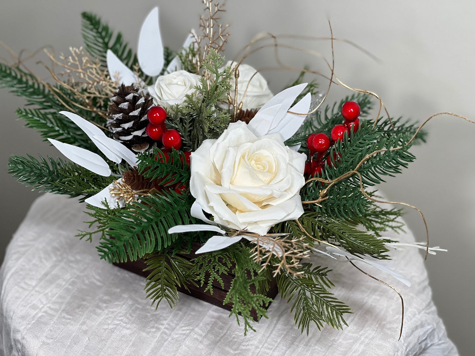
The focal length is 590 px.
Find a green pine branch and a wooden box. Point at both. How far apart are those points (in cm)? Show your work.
Green pine branch: pixel (339, 234), depth: about 47.8 cm
Wooden box: pixel (201, 290), depth: about 53.4 cm
Difference in the image plane: about 12.7 cm
Depth difference = 53.4 - 47.8 = 5.6 cm
Total distance = sqrt(difference in the image plane^2 + depth difference^2) = sqrt(12.7^2 + 5.6^2) = 13.9 cm
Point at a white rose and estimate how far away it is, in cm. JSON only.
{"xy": [248, 179], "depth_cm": 45.5}
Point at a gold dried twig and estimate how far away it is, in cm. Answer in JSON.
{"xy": [365, 273], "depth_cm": 44.2}
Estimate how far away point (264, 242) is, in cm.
45.5
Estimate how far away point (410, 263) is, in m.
0.61
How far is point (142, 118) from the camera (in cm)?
51.5
